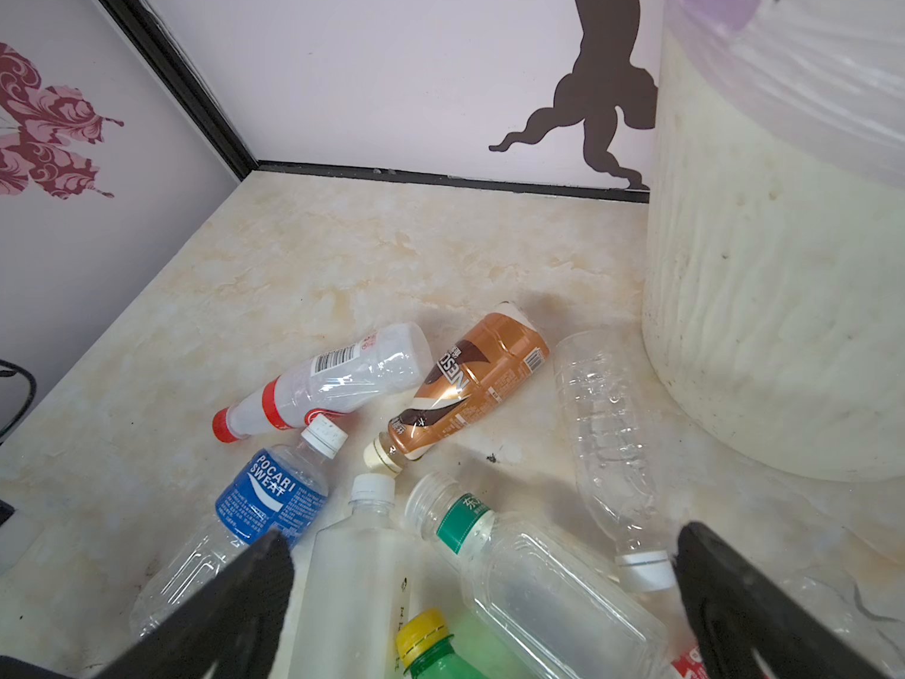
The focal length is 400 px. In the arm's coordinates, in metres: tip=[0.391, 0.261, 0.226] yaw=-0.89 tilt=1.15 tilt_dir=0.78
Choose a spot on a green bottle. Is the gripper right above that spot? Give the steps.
Green bottle: at (441, 672)
Going straight down, the gripper lands at: (543, 609)
Error right in the picture ≈ -0.060 m
Error up in the picture ≈ -0.025 m
Picture right, in the arm's axes = (cos(yaw), sin(yaw)) = (cos(-0.89), sin(-0.89)) = (0.629, -0.777)
Picture up, in the arm's axes = (-sin(yaw), cos(yaw)) = (0.777, 0.629)
Move = error right * picture right + error up * picture up = -0.060 * (0.629, -0.777) + (-0.025) * (0.777, 0.629) = (-0.057, 0.031) m
Goal = tip + move = (0.391, 0.261) + (-0.057, 0.031) = (0.334, 0.292) m
Length of the move = sqrt((-0.057)^2 + 0.031^2) = 0.065 m
Lined up (within 0.02 m)? 0.065 >= 0.02, so no
